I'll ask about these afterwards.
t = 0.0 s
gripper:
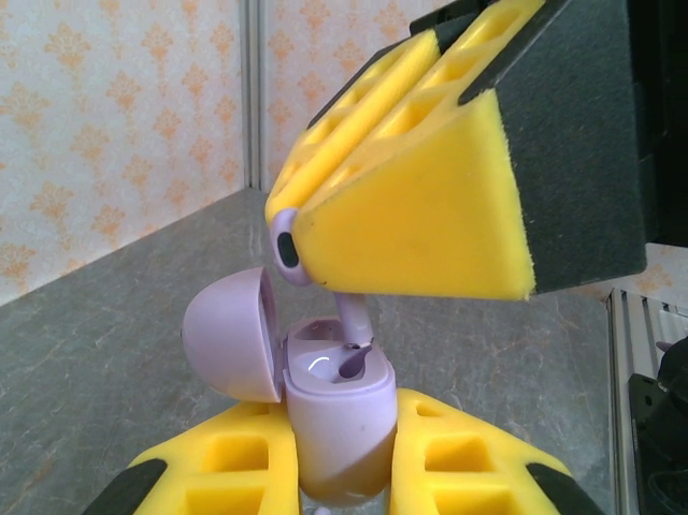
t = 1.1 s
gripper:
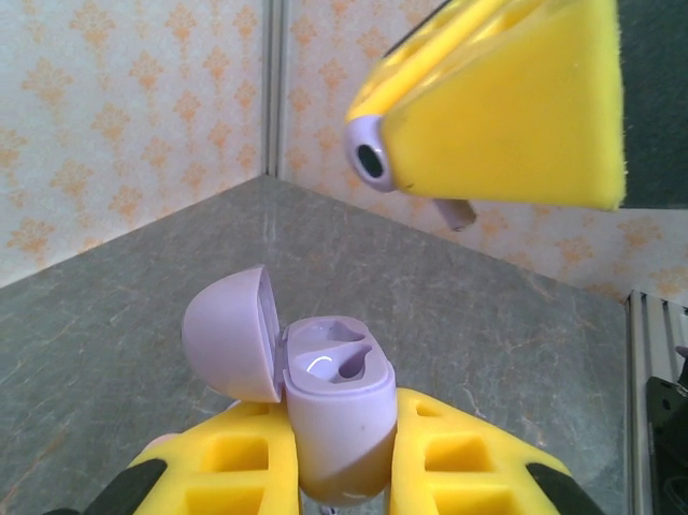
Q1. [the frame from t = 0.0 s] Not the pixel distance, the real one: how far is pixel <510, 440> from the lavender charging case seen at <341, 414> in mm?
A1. It comes to 27 mm.

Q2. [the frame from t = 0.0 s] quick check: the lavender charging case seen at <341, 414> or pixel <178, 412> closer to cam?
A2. The lavender charging case seen at <341, 414>, I think.

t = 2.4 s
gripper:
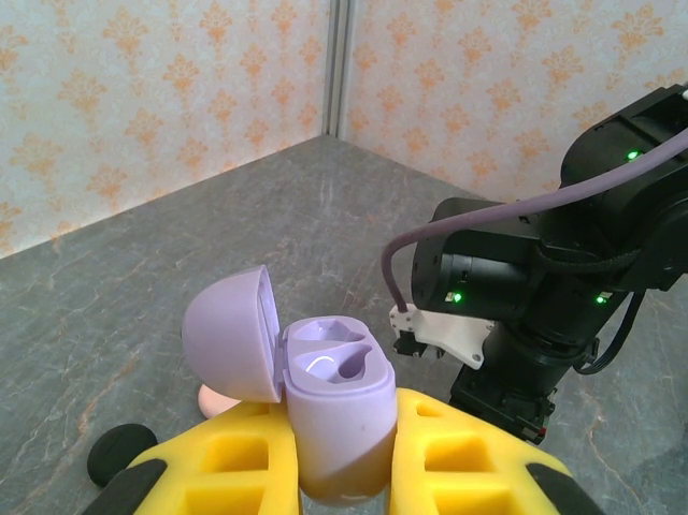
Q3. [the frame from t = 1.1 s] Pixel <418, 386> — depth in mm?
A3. Approximately 464 mm.

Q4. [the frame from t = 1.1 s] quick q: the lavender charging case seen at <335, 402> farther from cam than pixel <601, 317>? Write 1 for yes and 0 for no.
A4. 0

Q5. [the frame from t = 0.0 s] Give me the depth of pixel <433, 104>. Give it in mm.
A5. 72 mm or so.

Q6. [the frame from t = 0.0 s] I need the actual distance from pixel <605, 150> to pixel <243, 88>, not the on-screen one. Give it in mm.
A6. Estimated: 858 mm.

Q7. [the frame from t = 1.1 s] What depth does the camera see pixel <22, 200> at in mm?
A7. That's 536 mm.

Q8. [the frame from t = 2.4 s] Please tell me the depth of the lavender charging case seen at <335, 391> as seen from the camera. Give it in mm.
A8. About 68 mm.

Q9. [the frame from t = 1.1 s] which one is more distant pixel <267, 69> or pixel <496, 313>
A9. I think pixel <267, 69>.

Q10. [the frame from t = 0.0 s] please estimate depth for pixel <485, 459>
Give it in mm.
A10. Depth: 64 mm.

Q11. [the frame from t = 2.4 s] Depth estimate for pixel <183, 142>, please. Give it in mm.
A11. Roughly 667 mm.

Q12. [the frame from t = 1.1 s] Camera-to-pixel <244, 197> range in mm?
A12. Somewhere near 806 mm.

